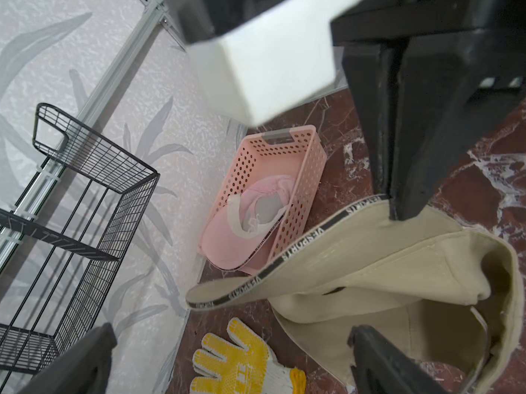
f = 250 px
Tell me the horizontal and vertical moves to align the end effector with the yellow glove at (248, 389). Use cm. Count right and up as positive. [2.9, -36.0]
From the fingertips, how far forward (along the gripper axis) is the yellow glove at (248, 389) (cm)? 17.0
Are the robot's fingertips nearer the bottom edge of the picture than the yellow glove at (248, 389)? no
